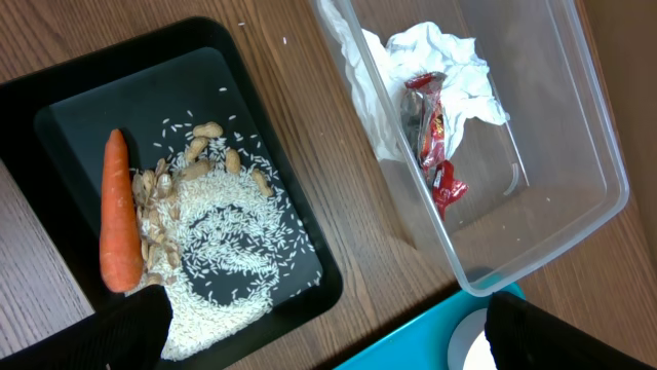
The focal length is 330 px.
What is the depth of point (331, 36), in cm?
32.3
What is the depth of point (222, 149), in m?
0.307
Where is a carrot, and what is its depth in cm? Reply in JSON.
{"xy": [121, 262], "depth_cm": 26.9}
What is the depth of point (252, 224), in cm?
31.8
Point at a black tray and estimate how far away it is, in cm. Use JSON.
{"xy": [58, 185], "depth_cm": 27.6}
